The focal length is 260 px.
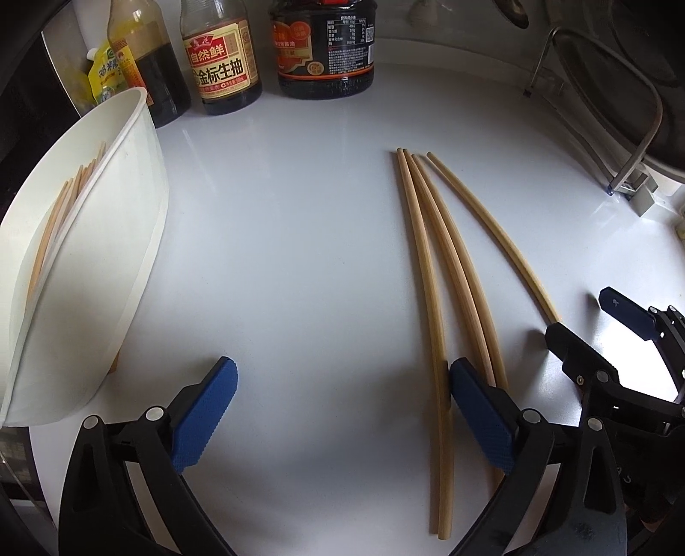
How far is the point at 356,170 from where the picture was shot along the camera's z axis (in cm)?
16.3

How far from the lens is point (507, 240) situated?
0.14 metres

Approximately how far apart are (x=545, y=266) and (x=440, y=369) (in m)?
0.10

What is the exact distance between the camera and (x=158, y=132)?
0.687 feet

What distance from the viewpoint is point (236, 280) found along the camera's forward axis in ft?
0.43

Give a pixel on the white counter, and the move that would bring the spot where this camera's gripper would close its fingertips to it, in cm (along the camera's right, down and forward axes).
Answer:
[300, 257], offset (-2.2, -5.0, 0.6)

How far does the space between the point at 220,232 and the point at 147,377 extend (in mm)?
97

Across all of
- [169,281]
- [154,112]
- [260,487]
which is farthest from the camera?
[154,112]

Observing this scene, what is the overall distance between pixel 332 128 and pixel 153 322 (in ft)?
0.62

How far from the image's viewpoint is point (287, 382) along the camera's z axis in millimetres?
112

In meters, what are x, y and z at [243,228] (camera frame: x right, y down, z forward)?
(-0.059, -0.034, 0.145)

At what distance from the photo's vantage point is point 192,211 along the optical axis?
0.15 metres

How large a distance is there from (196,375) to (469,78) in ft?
1.47

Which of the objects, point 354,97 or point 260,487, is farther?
point 354,97

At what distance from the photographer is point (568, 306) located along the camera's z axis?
0.12m

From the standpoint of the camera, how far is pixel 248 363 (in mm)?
115

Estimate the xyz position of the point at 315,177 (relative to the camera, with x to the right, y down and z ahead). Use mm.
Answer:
(-18, -71, 161)

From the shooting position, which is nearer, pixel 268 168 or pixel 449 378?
pixel 449 378

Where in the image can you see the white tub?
[98, 265]
